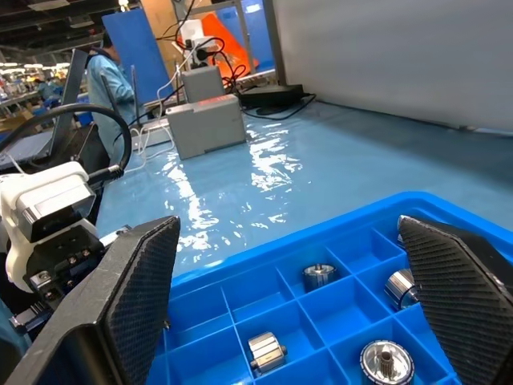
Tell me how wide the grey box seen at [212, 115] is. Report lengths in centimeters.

The grey box seen at [212, 115]: about 12.1 cm.

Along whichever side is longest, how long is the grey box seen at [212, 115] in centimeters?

17.2 cm.

